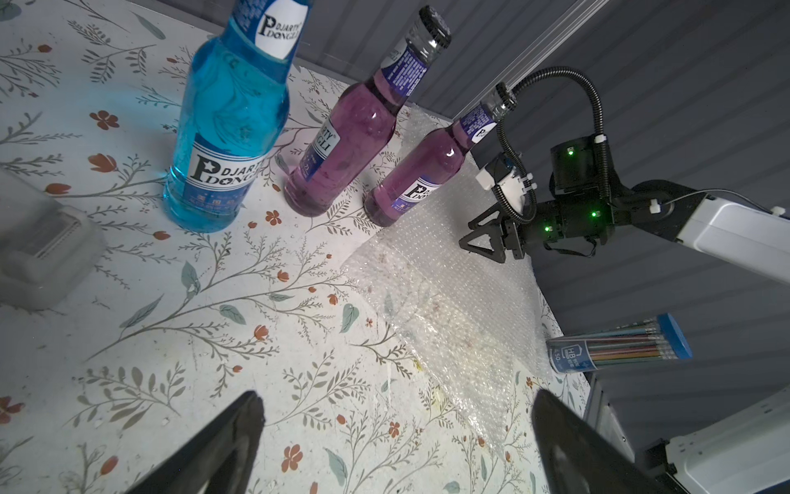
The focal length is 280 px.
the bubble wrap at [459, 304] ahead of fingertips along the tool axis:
288 millimetres.
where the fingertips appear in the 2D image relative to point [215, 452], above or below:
Above.
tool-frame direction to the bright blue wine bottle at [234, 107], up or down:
Up.
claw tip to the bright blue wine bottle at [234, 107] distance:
161 millimetres.
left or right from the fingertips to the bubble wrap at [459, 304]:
Right.
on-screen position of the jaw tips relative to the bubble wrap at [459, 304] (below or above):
Below.
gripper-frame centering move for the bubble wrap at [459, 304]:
Right by 102 millimetres and down by 184 millimetres.
